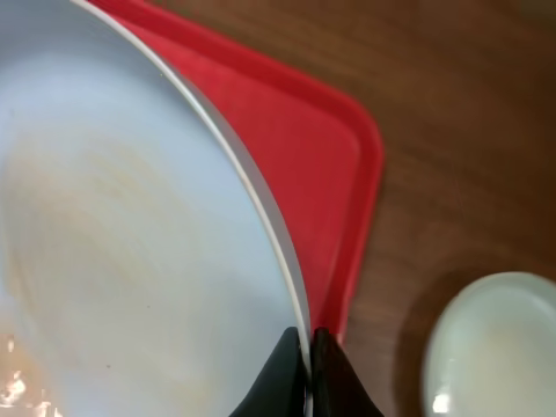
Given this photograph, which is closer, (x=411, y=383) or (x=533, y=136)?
(x=411, y=383)

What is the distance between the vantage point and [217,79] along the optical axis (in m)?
0.299

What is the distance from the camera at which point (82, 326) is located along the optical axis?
0.128 meters

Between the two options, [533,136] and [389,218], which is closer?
[389,218]

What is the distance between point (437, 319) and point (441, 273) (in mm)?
37

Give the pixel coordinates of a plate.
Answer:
(114, 232)

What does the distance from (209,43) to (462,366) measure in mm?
324

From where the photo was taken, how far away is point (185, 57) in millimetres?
297

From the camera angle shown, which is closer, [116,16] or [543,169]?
[116,16]

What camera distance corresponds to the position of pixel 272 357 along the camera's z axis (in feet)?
0.246

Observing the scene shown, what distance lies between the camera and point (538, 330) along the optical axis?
1.025ft

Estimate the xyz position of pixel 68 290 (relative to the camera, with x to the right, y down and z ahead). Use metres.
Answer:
(-0.069, 0.027, 0.129)

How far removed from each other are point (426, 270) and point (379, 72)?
0.186 meters

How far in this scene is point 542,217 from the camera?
1.144ft

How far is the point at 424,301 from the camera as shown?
29.5 cm

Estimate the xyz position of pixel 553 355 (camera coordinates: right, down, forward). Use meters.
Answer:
(0.241, 0.129, 0.309)

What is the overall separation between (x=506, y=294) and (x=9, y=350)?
13.43 inches

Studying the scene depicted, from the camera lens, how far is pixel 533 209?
348mm
